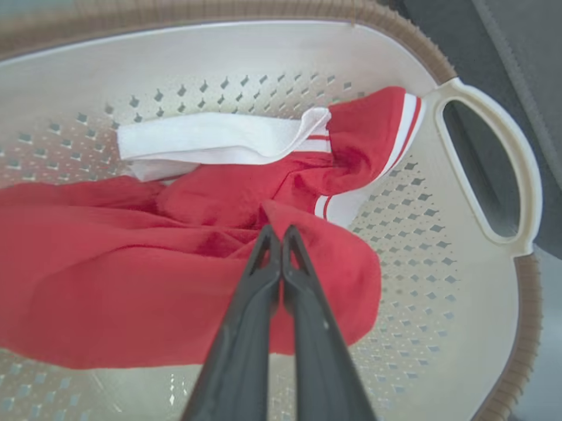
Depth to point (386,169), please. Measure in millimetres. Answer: 197 mm
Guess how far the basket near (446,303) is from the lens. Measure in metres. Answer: 0.199 m
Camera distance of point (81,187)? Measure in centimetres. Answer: 16.0 cm
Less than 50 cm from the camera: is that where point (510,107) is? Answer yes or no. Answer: Yes
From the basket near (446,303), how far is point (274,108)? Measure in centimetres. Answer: 18.8 cm
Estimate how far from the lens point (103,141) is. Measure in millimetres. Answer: 156 mm
